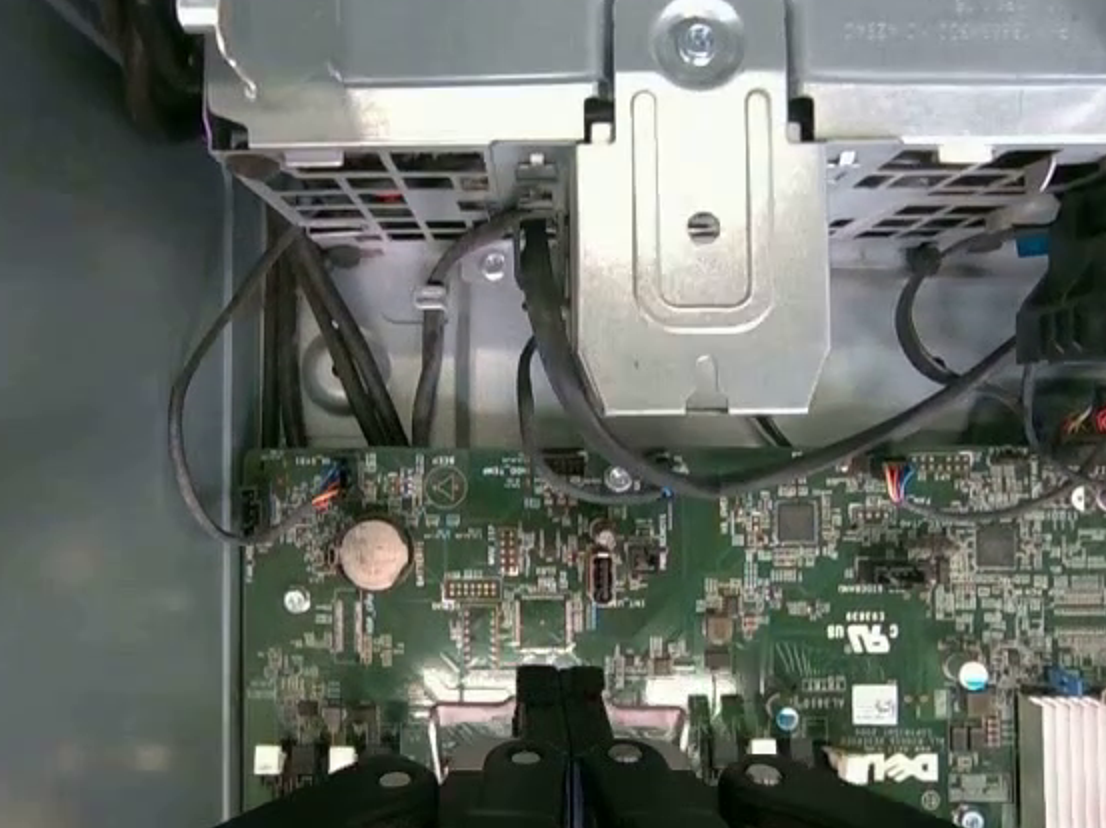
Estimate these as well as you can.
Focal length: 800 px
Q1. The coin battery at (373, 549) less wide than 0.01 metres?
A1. no

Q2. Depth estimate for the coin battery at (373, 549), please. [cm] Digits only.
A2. 22.7

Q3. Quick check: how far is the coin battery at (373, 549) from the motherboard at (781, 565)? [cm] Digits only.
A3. 11.8

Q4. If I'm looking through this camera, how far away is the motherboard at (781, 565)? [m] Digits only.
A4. 0.231

